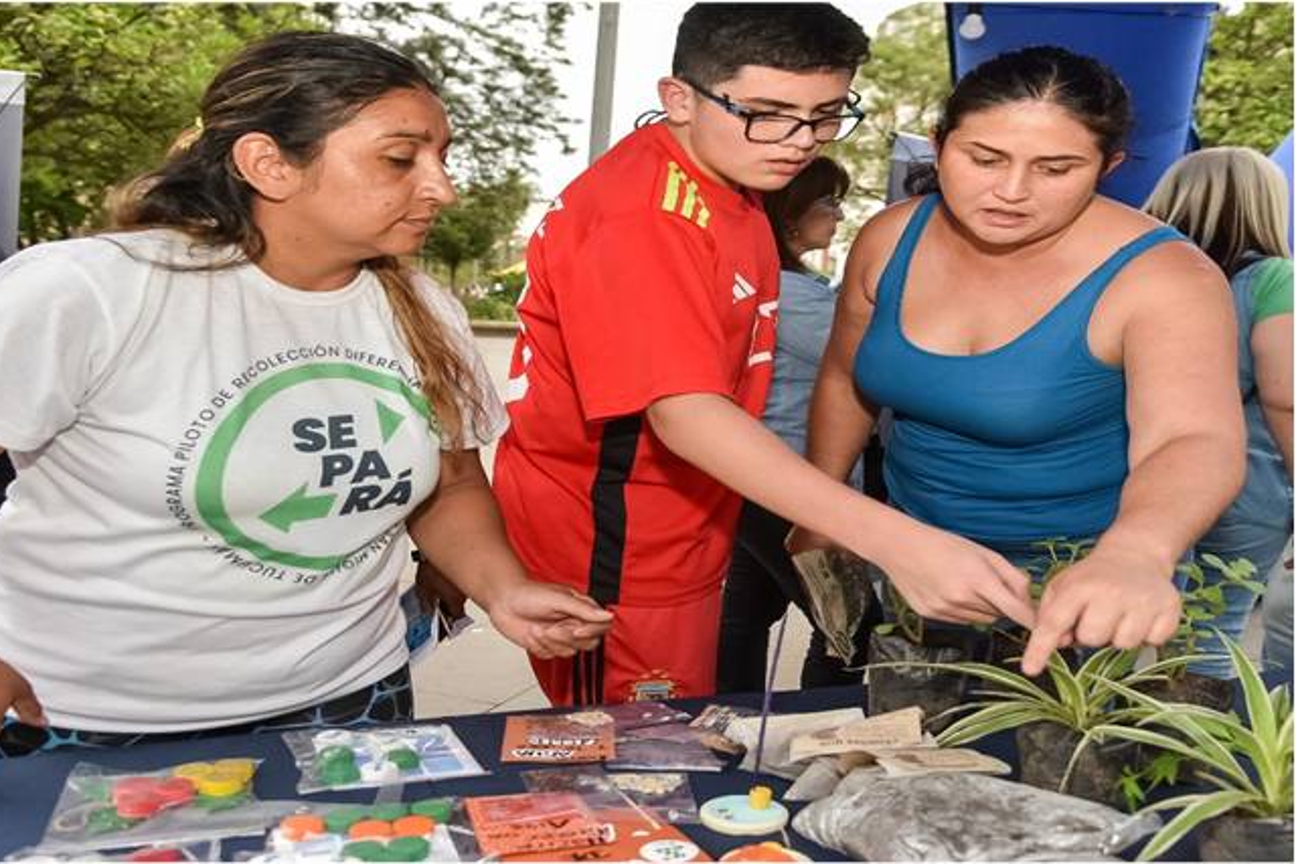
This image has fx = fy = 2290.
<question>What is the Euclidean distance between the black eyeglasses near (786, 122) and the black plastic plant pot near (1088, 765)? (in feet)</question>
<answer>2.1 ft.</answer>
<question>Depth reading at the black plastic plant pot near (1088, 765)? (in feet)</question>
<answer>5.9 ft.</answer>
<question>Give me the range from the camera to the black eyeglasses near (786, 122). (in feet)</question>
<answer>6.7 ft.</answer>
